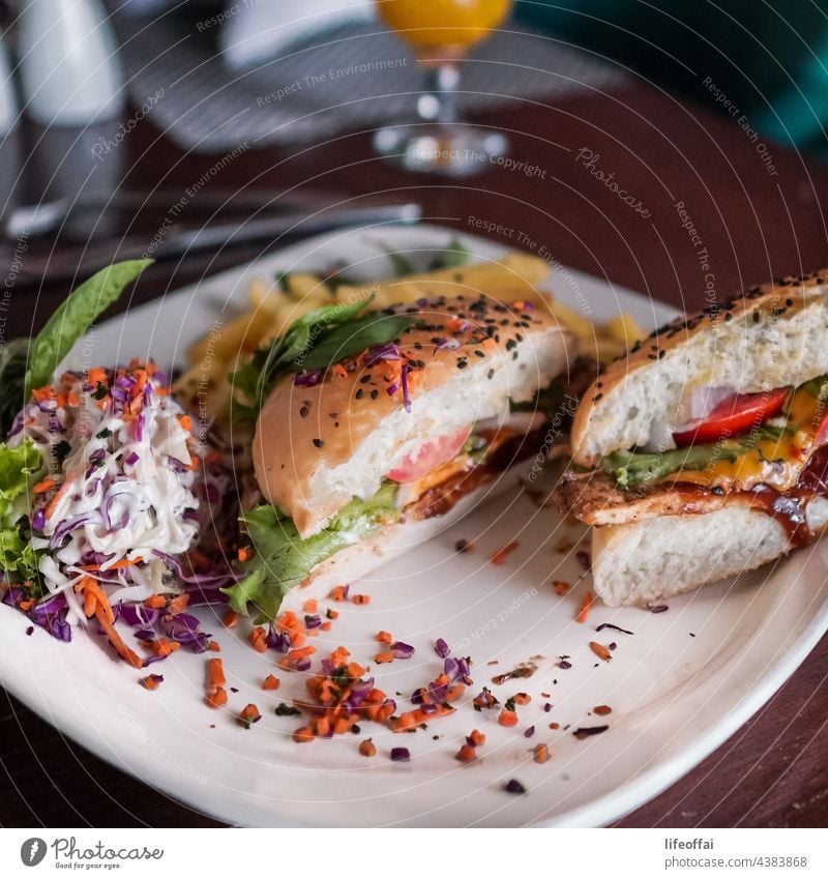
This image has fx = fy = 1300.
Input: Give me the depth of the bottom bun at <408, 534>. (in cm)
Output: 38.7 cm or so.
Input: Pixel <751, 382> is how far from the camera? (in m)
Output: It's roughly 0.373 m from the lens.
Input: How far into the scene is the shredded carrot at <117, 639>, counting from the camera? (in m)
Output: 0.344 m or so.
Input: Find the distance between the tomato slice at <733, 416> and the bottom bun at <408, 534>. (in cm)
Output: 10.0 cm
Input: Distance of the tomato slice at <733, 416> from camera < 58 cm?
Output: Yes.
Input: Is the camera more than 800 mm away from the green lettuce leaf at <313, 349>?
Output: No.
